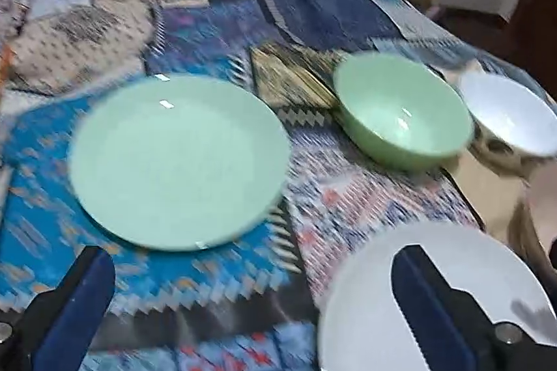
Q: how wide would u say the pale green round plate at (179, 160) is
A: 186 mm
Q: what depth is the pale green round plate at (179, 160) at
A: 337 mm
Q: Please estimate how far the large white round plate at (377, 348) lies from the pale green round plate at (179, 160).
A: 216 mm
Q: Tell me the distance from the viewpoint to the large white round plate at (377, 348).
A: 224 mm
